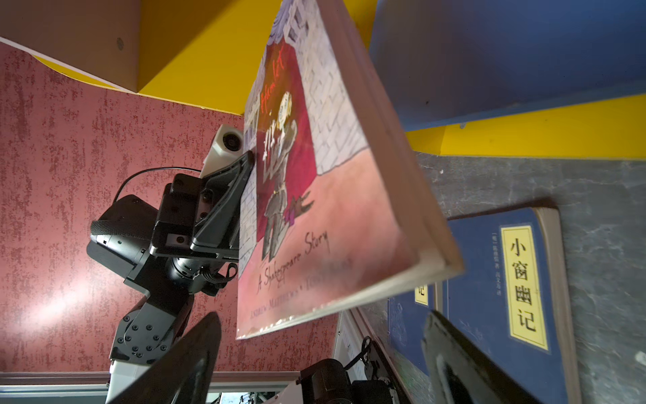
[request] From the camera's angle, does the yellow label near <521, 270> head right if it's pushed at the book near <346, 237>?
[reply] no
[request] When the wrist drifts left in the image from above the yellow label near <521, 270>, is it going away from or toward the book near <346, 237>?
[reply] toward
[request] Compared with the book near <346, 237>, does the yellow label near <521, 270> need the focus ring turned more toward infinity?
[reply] yes
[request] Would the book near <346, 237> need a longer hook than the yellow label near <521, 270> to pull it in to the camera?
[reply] no
